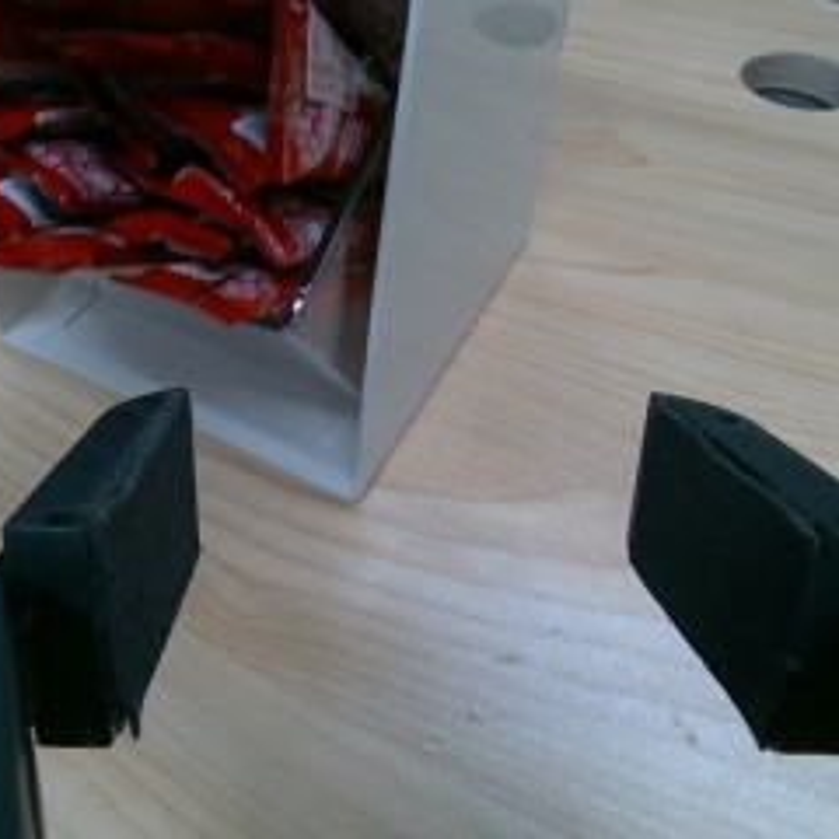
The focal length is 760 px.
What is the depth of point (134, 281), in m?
0.135
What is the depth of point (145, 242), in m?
0.142
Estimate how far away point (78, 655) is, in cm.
7.3
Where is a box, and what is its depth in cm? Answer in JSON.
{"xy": [309, 393], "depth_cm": 23.1}
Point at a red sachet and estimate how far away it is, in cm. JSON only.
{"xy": [277, 218], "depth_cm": 13.9}
